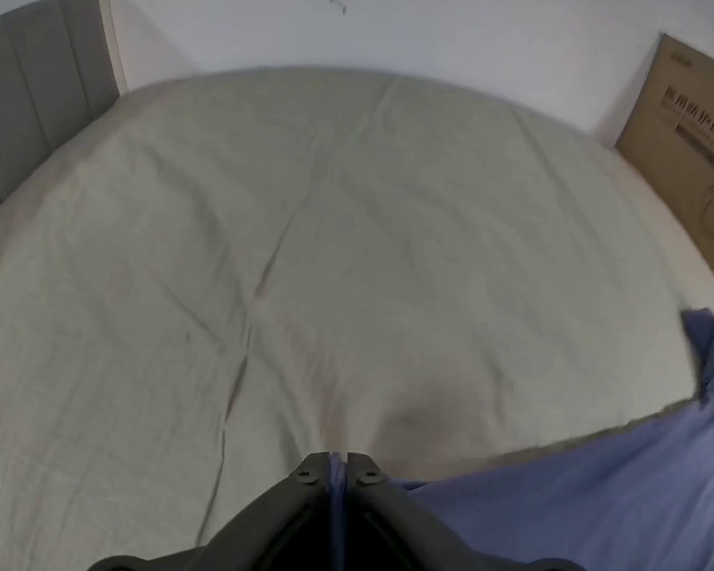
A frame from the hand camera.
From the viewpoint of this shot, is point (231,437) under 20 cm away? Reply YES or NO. YES
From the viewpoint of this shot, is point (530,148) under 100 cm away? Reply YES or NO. YES
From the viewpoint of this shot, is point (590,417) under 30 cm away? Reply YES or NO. YES
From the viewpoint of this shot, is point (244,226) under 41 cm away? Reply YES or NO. YES
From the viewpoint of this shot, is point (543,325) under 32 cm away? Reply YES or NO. YES
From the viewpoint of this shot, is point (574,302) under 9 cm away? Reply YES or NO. NO
